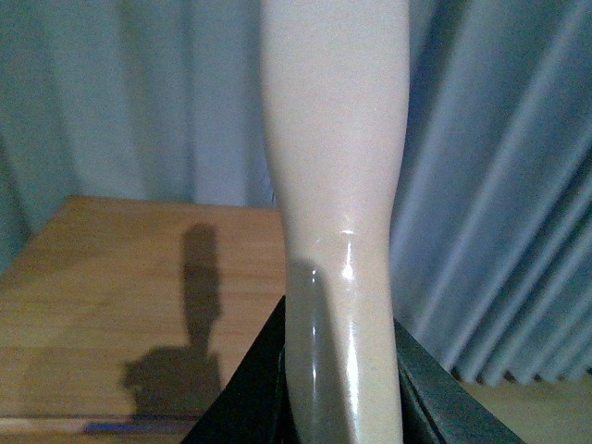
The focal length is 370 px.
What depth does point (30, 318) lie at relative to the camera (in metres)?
0.46

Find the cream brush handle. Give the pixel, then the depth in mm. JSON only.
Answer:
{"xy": [338, 185], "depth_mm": 78}

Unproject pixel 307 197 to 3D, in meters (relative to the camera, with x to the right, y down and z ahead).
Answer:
(0.003, -0.006, 0.079)

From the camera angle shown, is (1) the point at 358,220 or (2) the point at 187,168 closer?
(1) the point at 358,220

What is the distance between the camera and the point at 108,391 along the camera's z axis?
0.40m

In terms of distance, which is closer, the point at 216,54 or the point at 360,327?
the point at 360,327

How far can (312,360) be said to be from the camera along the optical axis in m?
0.07

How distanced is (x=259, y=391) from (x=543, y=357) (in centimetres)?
110.0

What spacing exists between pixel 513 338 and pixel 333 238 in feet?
3.23

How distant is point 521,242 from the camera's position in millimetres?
709

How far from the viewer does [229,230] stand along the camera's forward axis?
644 mm

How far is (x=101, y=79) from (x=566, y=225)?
2.754ft

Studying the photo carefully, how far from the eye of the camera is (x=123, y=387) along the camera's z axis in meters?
0.40

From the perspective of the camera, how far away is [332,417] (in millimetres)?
65

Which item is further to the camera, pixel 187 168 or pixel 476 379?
pixel 476 379

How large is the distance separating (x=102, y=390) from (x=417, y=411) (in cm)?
43.1

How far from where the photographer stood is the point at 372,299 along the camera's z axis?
73mm

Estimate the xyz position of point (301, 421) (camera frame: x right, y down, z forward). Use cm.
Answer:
(0.1, 3.6, 6.7)
